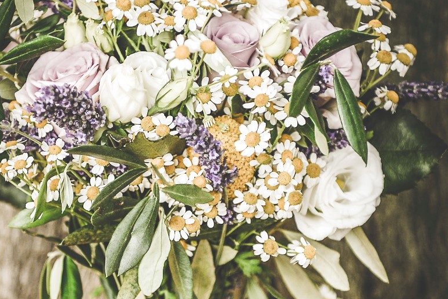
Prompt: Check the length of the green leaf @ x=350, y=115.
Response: 0.059m.

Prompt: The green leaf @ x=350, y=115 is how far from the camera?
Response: 0.444m.

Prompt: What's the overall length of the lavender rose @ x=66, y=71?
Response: 0.058m.

